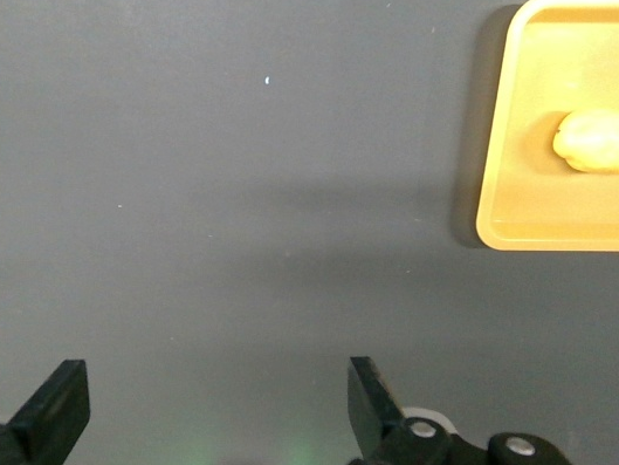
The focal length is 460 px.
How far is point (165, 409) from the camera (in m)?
0.607
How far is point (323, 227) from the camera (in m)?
0.528
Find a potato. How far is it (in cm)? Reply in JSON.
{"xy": [586, 143], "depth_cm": 45.8}
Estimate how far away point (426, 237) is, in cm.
52.9
